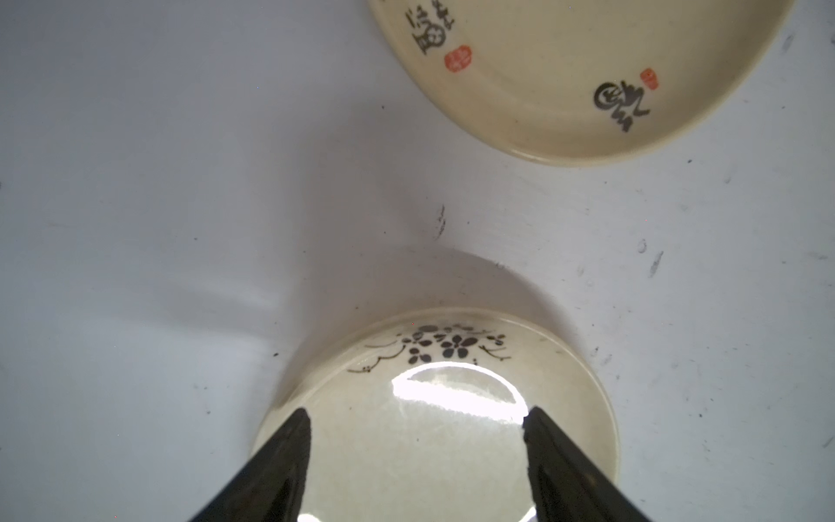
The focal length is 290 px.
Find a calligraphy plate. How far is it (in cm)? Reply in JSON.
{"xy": [422, 394], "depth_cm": 12.8}
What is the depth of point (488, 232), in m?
0.117
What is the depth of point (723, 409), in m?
0.147
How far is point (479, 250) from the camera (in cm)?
11.8
